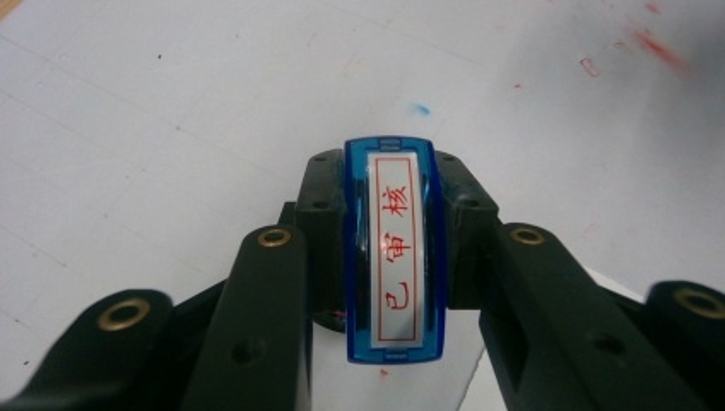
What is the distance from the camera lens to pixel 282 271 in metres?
0.068

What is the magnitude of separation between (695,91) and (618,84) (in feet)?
0.140

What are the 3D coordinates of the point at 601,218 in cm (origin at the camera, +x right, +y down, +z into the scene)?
(12.1, 0.6, 18.8)

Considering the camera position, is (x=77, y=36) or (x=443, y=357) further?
(x=77, y=36)

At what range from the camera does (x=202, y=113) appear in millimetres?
213

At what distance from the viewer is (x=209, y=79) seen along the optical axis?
221 mm

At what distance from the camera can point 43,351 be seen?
0.170 m

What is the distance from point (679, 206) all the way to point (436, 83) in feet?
0.467

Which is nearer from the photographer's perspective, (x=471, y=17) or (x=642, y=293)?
(x=642, y=293)

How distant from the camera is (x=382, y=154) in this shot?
3.74 inches

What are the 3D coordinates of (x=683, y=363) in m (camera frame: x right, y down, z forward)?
(0.049, 0.024, 0.057)

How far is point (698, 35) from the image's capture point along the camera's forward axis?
0.225 metres

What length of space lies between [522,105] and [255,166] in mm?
154

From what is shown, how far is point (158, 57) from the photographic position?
226mm

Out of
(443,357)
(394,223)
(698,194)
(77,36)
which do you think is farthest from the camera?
(77,36)

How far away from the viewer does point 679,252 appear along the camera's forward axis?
0.594 ft

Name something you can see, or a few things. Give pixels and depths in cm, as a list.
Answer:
- blue stamp [394, 249]: 8.7 cm

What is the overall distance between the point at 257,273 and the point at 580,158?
0.635 feet
